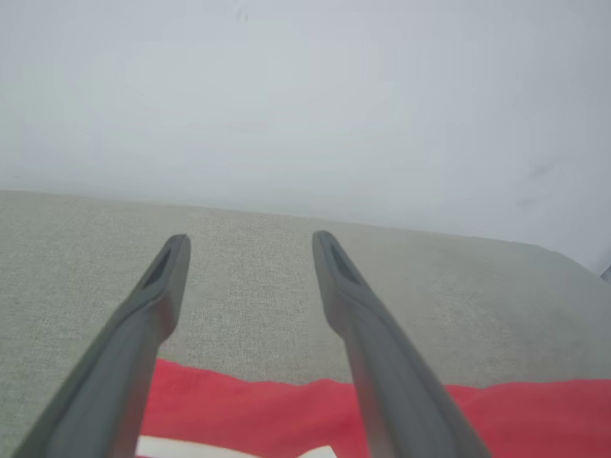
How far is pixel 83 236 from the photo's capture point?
1.056 feet

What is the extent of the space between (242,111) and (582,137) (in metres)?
0.753

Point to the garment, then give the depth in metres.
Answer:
(268,413), 0.214 metres

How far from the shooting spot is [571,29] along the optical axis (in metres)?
0.599

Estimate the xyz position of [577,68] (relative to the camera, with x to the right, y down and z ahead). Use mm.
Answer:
(534, -316, 645)

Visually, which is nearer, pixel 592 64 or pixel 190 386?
pixel 190 386

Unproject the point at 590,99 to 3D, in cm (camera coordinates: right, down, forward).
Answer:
(59.4, -27.1, 69.1)

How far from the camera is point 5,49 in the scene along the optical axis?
0.402m

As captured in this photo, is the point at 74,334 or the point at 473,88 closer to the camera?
the point at 74,334

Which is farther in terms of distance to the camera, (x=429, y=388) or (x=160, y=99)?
(x=160, y=99)

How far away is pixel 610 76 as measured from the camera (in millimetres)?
672

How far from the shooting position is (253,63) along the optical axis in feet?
1.646

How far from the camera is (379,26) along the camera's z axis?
0.518 metres

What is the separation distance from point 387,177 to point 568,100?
40.1 centimetres

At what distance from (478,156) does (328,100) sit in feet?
1.195

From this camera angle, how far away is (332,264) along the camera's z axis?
90mm

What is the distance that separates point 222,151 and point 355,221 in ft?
1.106

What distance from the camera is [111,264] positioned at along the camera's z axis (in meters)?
0.294
